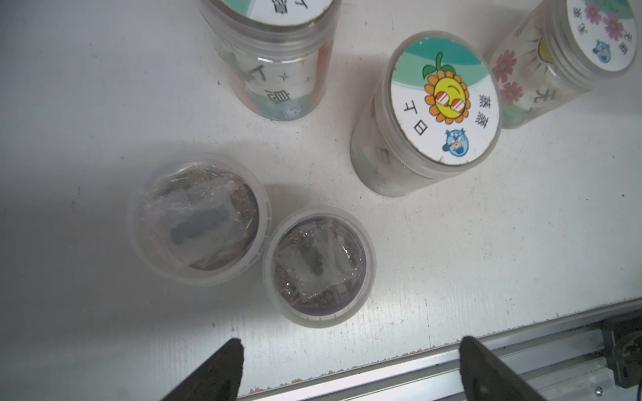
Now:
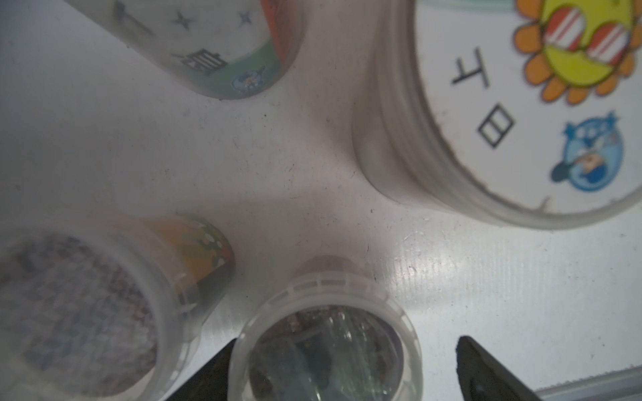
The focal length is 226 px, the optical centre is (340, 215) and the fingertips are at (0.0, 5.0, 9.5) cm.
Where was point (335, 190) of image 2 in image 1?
[338, 182]
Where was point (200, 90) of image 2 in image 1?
[260, 113]
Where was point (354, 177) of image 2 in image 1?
[351, 175]
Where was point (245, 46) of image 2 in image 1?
[301, 92]
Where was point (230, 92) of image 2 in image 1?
[282, 115]
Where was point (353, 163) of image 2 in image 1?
[350, 166]
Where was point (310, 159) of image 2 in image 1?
[323, 161]
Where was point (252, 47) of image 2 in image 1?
[304, 93]
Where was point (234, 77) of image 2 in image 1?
[288, 107]
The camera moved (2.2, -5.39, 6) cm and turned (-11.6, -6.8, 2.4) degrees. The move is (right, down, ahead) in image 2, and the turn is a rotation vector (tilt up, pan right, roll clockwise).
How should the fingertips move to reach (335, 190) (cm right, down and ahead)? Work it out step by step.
Same point in image 1: (338, 182)
Lens distortion: small
Without the rotation = (338, 182) rotated by (11.6, 6.8, -2.4) degrees = (363, 132)
Parallax in y = 132 - 190 = -58 px
Pixels from centre = 132 - 215 = -83 px
Depth = (focal length * move down - pixels from centre * move ahead) / parallax = (226 * (-5.39) - (-83) * 6) / (-58) = (-1218.14 - (-498)) / (-58) = -720.14 / (-58) = 12.4 cm
Right of the camera = (x - centre x) * depth / focal length = (335 - 340) * 12.4 / 226 = -0.3 cm
Down from the camera = (y - centre y) * depth / focal length = (190 - 215) * 12.4 / 226 = -1.4 cm
From the fingertips = (right, down, depth) - fingertips = (-0.3, -1.4, 12.4) - (0.0, 5.0, 9.5) = (-0.3, -6.4, 2.9) cm
Between the fingers? no
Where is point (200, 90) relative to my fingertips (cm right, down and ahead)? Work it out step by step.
Same point in image 1: (260, 113)
Lens distortion: small
Without the rotation = (260, 113) rotated by (11.6, 6.8, -2.4) degrees = (276, 60)
Parallax in x = 276 - 200 = 76 px
Pixels from centre = 276 - 340 = -64 px
Depth = (focal length * move right - pixels from centre * move ahead) / parallax = (226 * 2.2 - (-64) * 6) / 76 = (497.2 - (-384)) / 76 = 881.2 / 76 = 11.6 cm
Right of the camera ≈ -7.3 cm
Down from the camera ≈ -6.0 cm
From the fingertips = (right, down, depth) - fingertips = (-7.3, -6.0, 11.6) - (0.0, 5.0, 9.5) = (-7.3, -11.0, 2.1) cm
Between the fingers? no
